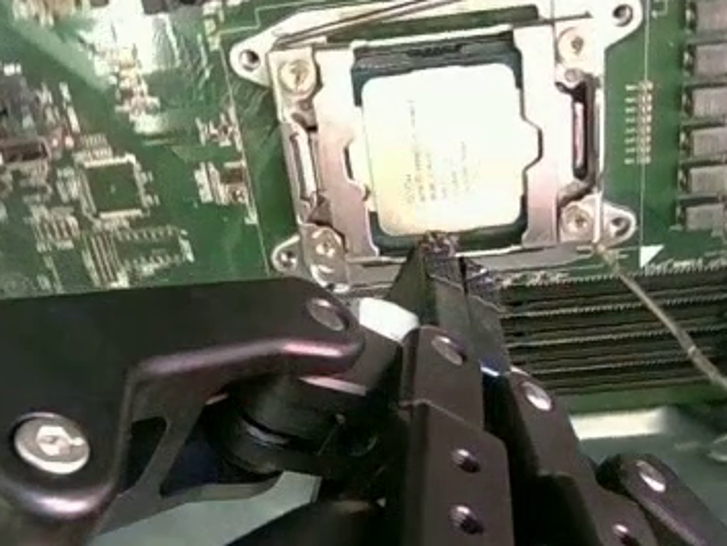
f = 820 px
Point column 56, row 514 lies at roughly 6.6 centimeters from the camera.
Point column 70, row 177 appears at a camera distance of 23.2 centimeters.
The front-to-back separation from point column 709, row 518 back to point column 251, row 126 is 11.3 centimeters.
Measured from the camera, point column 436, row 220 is 22.2 centimeters away.
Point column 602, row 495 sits 9.7 centimeters from the camera.
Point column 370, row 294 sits 23.8 centimeters from the camera.
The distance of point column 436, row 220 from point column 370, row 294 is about 3.1 centimeters.
